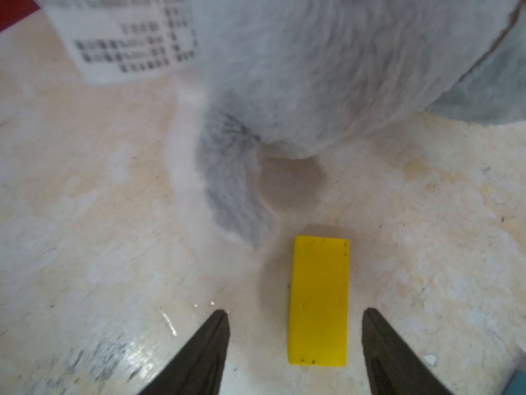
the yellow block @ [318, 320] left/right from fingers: right by 13 mm
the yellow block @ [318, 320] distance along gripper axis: 14 mm
